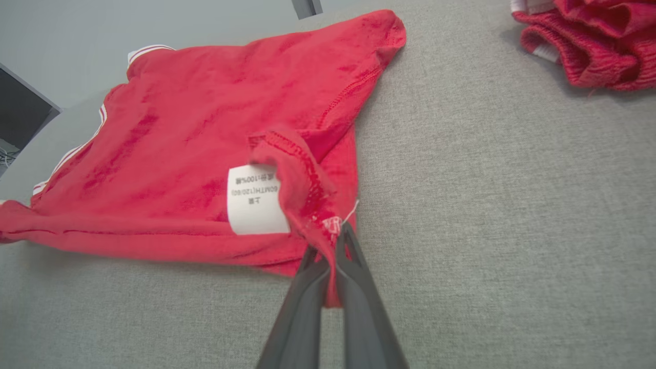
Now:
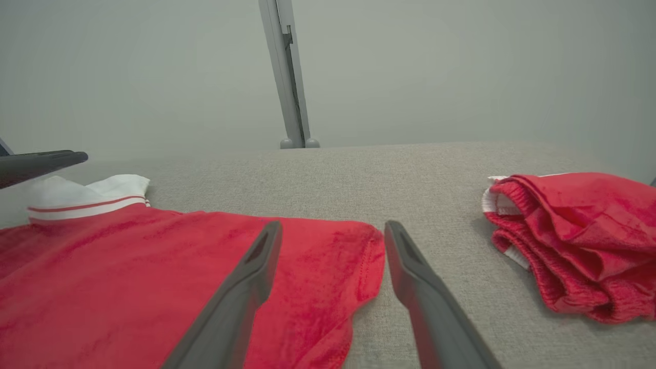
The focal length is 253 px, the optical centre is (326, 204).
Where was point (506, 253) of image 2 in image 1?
[535, 52]
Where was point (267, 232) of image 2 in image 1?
moved
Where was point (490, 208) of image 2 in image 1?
[518, 7]
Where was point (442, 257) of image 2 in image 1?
[467, 68]
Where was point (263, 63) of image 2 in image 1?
out of view
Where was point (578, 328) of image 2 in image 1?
[604, 101]
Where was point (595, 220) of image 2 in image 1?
out of view
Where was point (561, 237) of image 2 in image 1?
[588, 2]
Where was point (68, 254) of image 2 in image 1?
[133, 136]
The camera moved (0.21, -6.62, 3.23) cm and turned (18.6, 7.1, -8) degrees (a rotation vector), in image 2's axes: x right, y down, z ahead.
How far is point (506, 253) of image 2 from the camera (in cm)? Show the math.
Same point in image 1: (535, 52)
Lens distortion: too large to triangulate
Depth by eye: about 19.8 cm
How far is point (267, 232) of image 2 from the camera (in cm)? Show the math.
Same point in image 1: it moved, so can't triangulate
Depth by eye: about 9.7 cm
